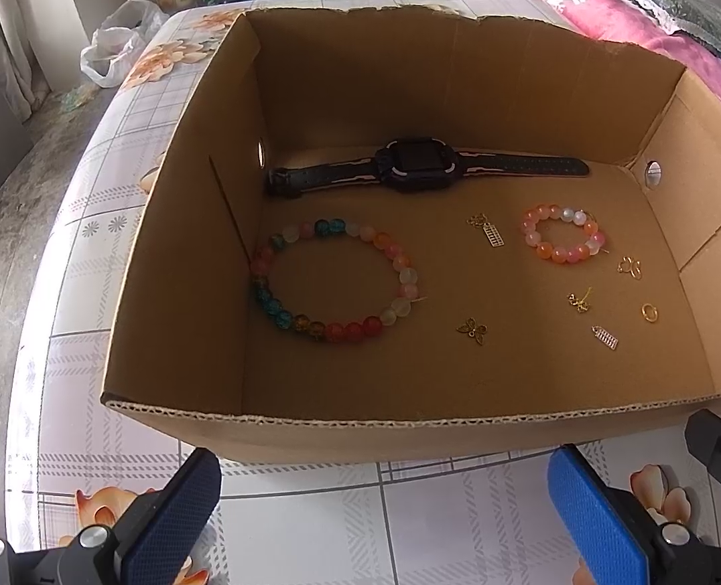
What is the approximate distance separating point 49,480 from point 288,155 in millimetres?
261

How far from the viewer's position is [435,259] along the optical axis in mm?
235

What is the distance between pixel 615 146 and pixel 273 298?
0.923 feet

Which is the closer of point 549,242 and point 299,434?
point 299,434

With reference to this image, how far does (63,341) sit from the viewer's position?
21.0 cm

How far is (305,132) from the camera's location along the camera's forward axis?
0.889 ft

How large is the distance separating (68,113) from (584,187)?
1.66 m

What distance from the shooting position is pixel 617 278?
9.06 inches

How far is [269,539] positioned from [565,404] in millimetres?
165

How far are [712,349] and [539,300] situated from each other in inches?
5.27

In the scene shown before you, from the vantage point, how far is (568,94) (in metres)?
0.23

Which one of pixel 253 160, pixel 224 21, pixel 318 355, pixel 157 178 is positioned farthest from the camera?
pixel 224 21

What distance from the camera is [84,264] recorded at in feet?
0.79

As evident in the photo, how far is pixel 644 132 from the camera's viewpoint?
252 mm

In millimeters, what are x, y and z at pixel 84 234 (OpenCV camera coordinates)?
(-203, -48, 253)

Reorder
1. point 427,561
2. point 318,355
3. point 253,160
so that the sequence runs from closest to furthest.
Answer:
1. point 427,561
2. point 318,355
3. point 253,160

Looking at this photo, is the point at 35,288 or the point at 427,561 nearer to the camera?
the point at 427,561

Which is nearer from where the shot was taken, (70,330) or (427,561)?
(427,561)

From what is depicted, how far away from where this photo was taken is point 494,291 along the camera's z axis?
225 millimetres

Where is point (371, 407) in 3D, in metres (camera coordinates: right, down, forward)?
(0.005, 0.056, 0.194)

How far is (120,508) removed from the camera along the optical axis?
165 mm

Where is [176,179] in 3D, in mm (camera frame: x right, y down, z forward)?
(-63, -40, 129)

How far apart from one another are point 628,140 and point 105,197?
410 millimetres
